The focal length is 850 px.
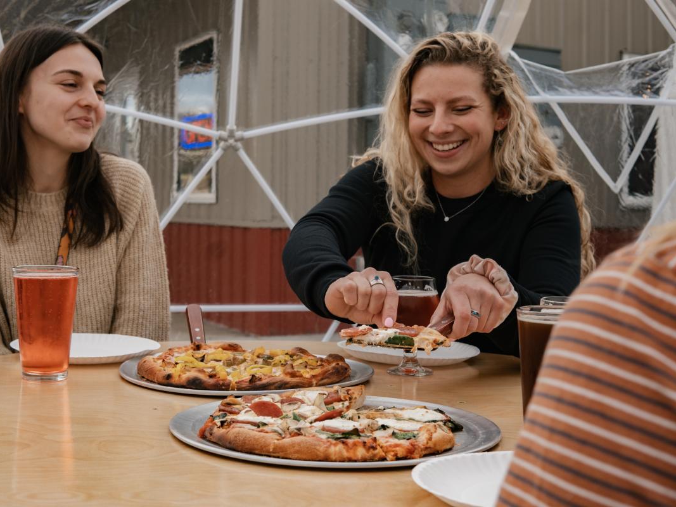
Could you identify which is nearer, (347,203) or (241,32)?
(347,203)

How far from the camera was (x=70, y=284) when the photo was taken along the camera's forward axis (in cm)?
213

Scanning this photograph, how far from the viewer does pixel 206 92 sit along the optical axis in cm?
692

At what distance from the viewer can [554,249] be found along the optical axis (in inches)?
122

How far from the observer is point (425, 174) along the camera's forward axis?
138 inches

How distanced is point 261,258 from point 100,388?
20.4 feet

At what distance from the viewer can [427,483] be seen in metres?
1.25

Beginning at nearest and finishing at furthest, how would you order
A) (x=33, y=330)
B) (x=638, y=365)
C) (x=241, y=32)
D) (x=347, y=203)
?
(x=638, y=365)
(x=33, y=330)
(x=347, y=203)
(x=241, y=32)

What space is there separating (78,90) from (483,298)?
2.26m

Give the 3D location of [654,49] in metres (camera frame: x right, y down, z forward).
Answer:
(3.04, -1.96, 8.18)

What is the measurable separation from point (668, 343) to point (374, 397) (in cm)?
129

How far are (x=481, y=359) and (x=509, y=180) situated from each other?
37.3 inches

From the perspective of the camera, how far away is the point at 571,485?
0.65 m

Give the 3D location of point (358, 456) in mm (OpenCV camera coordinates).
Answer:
(33, 334, 1396)

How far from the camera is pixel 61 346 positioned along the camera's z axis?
2.13 m

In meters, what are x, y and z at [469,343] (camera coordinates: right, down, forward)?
(0.47, 0.32, 3.04)

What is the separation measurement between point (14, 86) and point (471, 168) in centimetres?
197

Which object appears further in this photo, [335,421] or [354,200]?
[354,200]

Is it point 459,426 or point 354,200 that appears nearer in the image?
point 459,426

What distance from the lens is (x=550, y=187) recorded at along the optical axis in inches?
129

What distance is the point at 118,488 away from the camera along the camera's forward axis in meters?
1.29

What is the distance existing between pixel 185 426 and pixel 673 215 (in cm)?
684

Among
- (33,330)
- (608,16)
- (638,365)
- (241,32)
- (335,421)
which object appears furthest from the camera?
(608,16)
